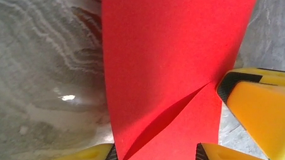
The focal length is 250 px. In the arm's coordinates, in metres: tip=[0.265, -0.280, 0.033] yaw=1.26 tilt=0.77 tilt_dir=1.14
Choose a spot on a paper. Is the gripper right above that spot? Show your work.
Paper: at (177, 19)
Going straight down, the gripper lands at: (127, 130)
Offset right in the picture ≈ 0.025 m
Offset up in the picture ≈ 0.044 m
Picture right, in the arm's axes = (cos(yaw), sin(yaw)) = (cos(1.26), sin(1.26)) = (0.306, 0.952)
Picture up, in the arm's axes = (-sin(yaw), cos(yaw)) = (-0.952, 0.306)
Move = offset right * picture right + offset up * picture up = 0.025 * (0.306, 0.952) + 0.044 * (-0.952, 0.306) = (-0.034, 0.037) m
New position = tip + move = (0.265, -0.280) + (-0.034, 0.037) = (0.231, -0.243) m
Distance to move = sqrt((-0.034)^2 + 0.037^2) = 0.050 m
Lined up (within 0.02 m)? 0.050 >= 0.02, so no
